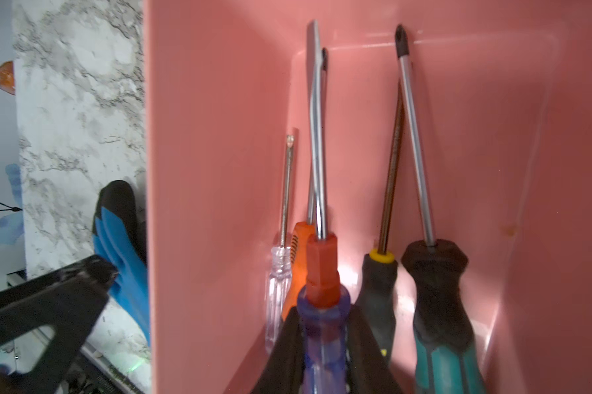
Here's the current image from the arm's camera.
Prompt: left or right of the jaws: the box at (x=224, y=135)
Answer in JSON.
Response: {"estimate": "left"}

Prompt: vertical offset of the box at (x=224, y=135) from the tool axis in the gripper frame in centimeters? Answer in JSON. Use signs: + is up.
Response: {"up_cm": 6.5}

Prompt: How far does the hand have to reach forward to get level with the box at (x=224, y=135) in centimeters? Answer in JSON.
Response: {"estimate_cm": 4.2}

